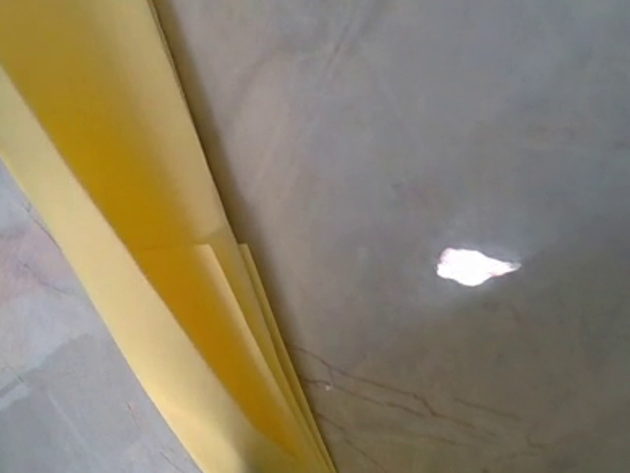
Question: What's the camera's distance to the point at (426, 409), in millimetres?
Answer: Close to 63 mm.

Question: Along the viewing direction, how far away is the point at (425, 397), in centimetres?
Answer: Roughly 6.2 cm from the viewpoint.

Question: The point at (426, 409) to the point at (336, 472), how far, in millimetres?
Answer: Approximately 21 mm.

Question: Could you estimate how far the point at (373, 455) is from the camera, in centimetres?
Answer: Approximately 7.1 cm.

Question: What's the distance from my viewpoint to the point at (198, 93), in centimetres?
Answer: Approximately 7.1 cm.

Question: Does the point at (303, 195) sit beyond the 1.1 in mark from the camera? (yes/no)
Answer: Yes

